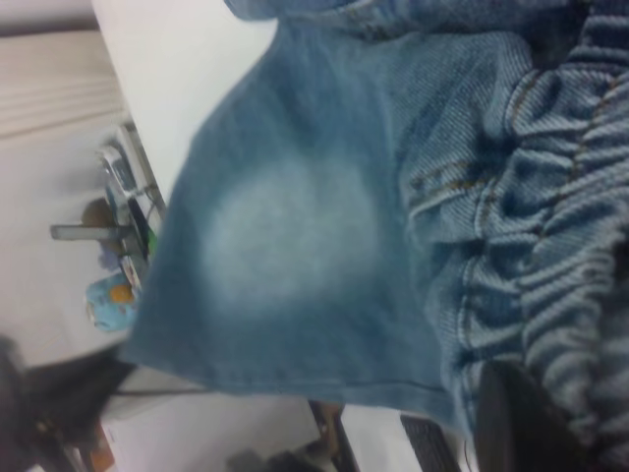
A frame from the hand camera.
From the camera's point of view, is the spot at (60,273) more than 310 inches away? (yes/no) No.
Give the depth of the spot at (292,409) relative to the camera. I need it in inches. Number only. 127.7
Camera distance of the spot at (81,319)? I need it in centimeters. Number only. 331.4
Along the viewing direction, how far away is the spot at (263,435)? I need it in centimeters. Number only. 317.4
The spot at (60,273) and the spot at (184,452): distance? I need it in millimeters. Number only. 1169
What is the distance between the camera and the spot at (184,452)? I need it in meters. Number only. 3.032
